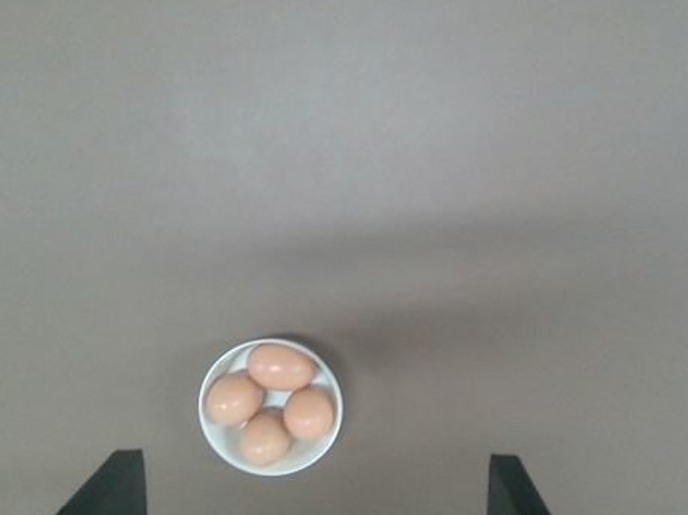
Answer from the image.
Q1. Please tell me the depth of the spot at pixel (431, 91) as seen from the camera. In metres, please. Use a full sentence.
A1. The spot at pixel (431, 91) appears at a camera distance of 0.490 m.

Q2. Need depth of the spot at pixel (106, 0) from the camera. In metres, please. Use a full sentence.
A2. The spot at pixel (106, 0) lies at roughly 0.489 m from the camera.

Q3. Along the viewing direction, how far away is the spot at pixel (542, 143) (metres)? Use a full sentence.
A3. The spot at pixel (542, 143) lies at roughly 0.494 m from the camera.

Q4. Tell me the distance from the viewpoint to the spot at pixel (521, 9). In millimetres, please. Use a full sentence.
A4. Measured from the camera, the spot at pixel (521, 9) is 478 mm away.

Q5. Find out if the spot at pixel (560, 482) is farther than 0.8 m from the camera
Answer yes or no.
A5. no

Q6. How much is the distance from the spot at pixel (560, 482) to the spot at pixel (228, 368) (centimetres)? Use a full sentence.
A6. The Euclidean distance from the spot at pixel (560, 482) to the spot at pixel (228, 368) measures 32.5 cm.

